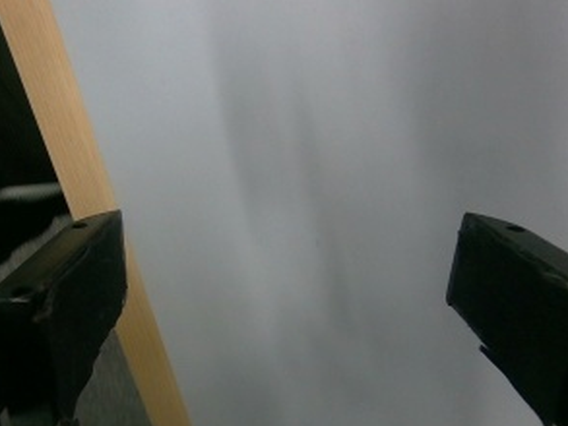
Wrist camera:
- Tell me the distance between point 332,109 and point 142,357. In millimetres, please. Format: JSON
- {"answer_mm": 148}
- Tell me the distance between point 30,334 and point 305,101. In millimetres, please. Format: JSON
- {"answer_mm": 124}
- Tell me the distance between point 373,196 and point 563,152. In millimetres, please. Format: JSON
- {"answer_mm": 68}
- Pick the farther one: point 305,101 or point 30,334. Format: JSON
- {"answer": "point 305,101"}
